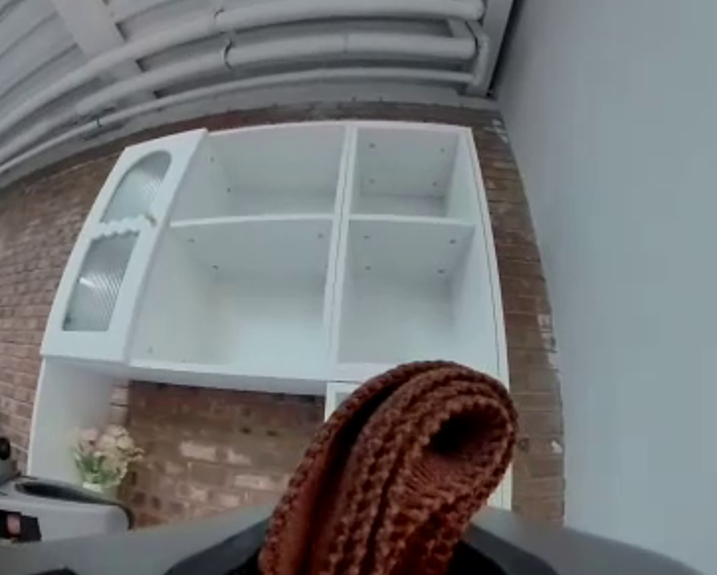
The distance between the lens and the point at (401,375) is 75 mm.
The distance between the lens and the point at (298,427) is 721 mm.
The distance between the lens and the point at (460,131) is 751 mm.
